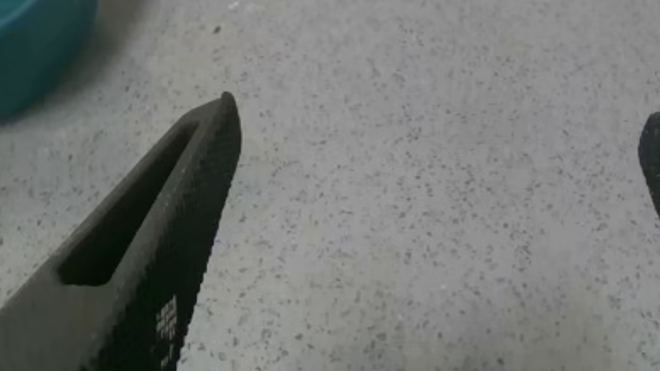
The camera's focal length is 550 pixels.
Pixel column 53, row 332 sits 7 centimetres from the camera.
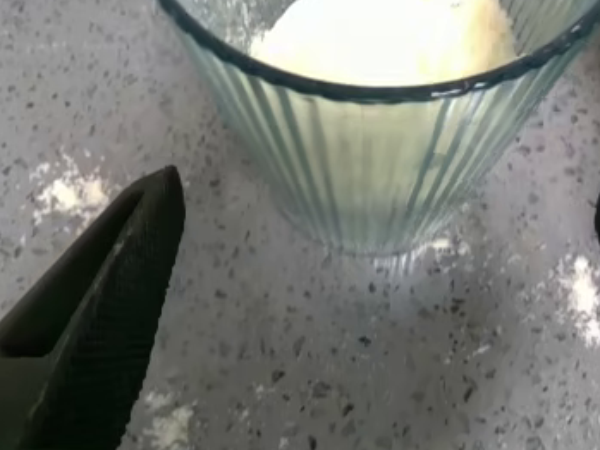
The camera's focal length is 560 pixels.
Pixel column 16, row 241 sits 19 centimetres from the camera.
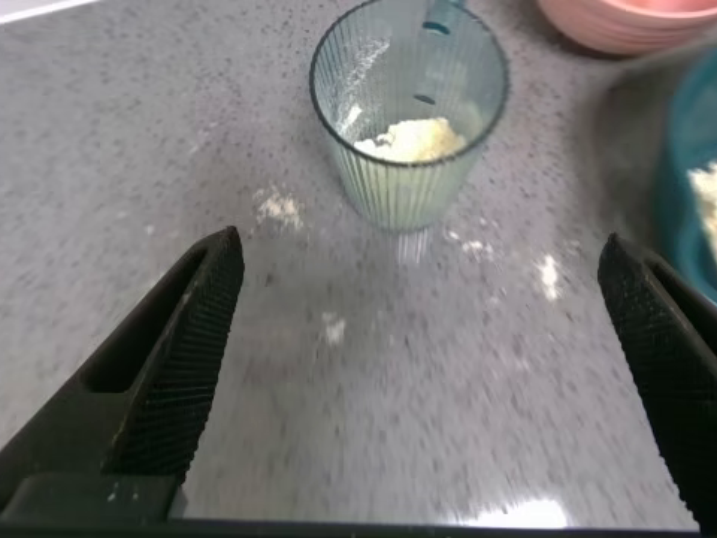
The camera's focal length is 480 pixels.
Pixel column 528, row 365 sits 27 centimetres from the camera.
